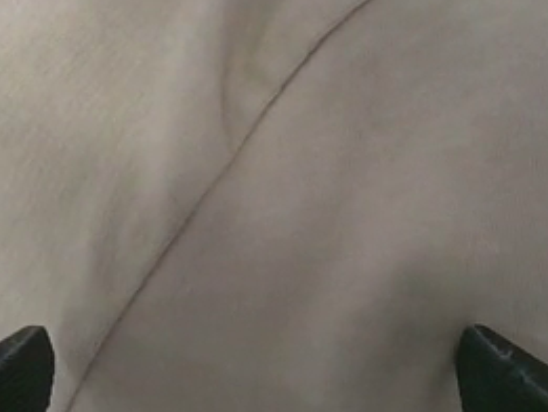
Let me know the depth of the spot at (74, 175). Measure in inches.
Depth: 6.0 in.
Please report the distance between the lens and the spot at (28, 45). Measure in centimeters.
Somewhere near 14.8 cm.
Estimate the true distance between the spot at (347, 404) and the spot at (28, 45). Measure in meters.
Estimated: 0.088 m.
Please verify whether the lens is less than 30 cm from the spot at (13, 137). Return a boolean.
true
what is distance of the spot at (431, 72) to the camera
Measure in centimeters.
Close to 14.6 cm.
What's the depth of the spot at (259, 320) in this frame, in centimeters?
Its depth is about 15.4 cm.
